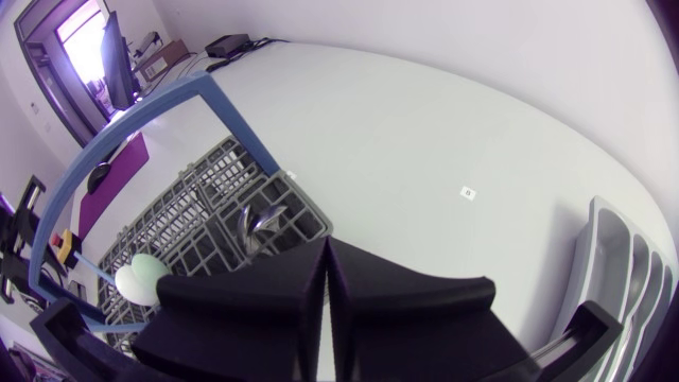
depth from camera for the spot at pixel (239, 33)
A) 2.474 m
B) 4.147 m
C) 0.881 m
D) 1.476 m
C) 0.881 m
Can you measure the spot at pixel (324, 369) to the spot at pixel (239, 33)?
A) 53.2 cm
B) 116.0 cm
B) 116.0 cm
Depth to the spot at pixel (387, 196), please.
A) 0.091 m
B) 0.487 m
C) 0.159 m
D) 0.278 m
D) 0.278 m
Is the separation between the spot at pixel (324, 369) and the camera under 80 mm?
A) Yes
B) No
B) No
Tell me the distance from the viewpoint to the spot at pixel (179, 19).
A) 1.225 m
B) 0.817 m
A) 1.225 m
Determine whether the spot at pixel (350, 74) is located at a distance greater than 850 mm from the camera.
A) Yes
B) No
B) No
